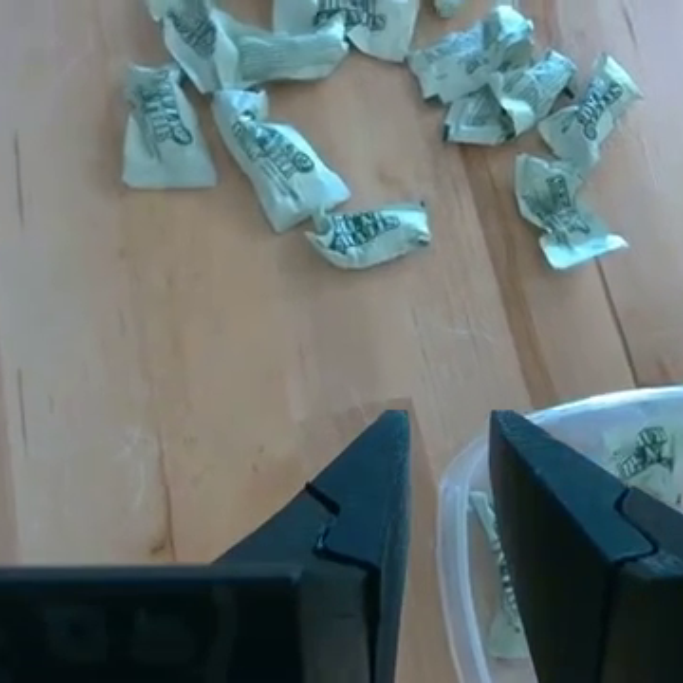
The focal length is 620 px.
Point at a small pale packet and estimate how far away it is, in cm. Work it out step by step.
Location: (300, 186)
Endpoints: (244, 92), (314, 214)
Size in pixels = √((314 − 244)² + (214 − 92)²) = 141 px
Physical size ≈ 5.1 cm
Distance = focal length × physical size / size in pixels = 620 × 5.1 / 141 = 22.4 cm
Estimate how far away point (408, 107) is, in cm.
25.5
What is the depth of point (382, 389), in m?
0.22
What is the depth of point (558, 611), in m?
0.08
